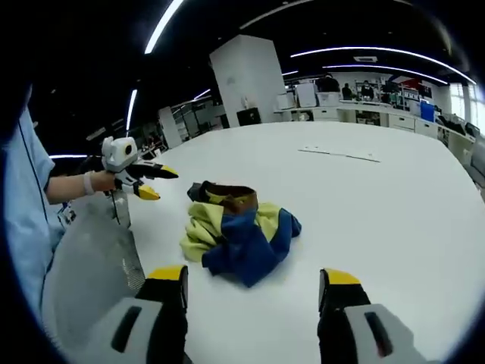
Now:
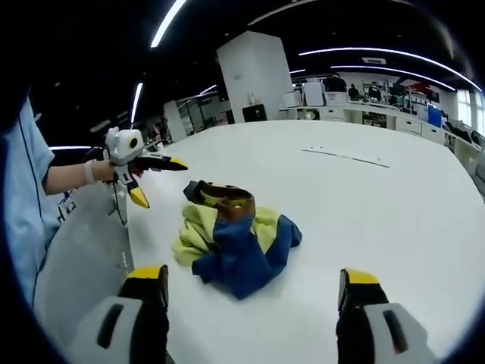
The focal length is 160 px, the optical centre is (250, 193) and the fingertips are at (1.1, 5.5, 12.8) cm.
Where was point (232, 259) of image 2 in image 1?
[239, 248]
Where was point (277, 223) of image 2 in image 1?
[278, 215]
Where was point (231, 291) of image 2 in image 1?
[240, 280]
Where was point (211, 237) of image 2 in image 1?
[219, 231]
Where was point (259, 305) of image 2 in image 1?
[267, 292]
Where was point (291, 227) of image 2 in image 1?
[291, 219]
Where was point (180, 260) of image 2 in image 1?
[188, 256]
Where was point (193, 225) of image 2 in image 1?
[200, 223]
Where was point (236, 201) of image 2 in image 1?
[240, 198]
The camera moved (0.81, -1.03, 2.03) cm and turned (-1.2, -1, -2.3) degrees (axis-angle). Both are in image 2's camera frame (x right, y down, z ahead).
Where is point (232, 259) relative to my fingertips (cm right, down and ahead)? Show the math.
Same point in image 1: (239, 248)
Lens distortion: too large to triangulate
Estimated depth ≈ 16.0 cm
Right of the camera ≈ -1.9 cm
Down from the camera ≈ 7.0 cm
From the fingertips = (right, down, depth) − fingertips = (-1.9, 7.0, 16.0) − (1.1, 5.5, 12.8) = (-3.0, 1.5, 3.2) cm
Between the fingers? no
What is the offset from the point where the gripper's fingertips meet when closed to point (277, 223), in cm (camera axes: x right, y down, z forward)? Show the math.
Same point in image 1: (278, 215)
Lens distortion: small
With the camera's turn undone = (278, 215) rotated by (1.2, 1, 2.3) degrees = (280, 213)
Parallax in y = 213 − 223 = -10 px
Pixels from centre = 213 − 193 = 20 px
Depth = (focal length × move down − pixels from centre × move ahead) ÷ parallax = (160 × (-1.03) − 20 × 2.03) ÷ (-10) = (-164.8 − 40.6) ÷ (-10) = -205.4 ÷ (-10) = 20.5 cm
Right of the camera = (x − centre x) × depth ÷ focal length = (277 − 250) × 20.5 ÷ 160 = 3.5 cm
Down from the camera = (y − centre y) × depth ÷ focal length = (223 − 193) × 20.5 ÷ 160 = 3.8 cm
From the fingertips = (right, down, depth) − fingertips = (3.5, 3.8, 20.5) − (1.1, 5.5, 12.8) = (2.4, -1.7, 7.7) cm
Between the fingers? no
